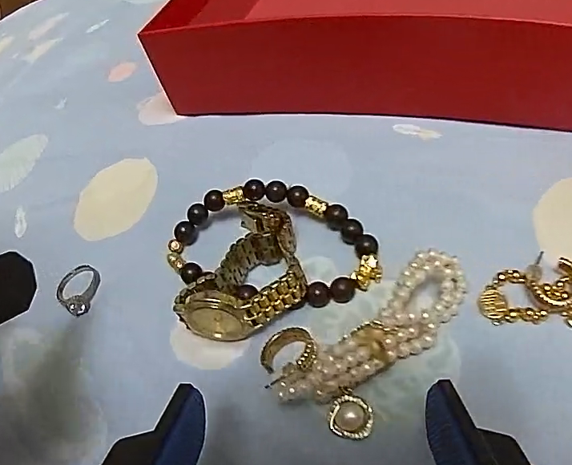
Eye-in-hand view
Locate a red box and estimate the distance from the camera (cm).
432,78, 17.8cm
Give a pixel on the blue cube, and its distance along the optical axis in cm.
no blue cube visible
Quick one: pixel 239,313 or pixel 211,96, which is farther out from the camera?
pixel 211,96
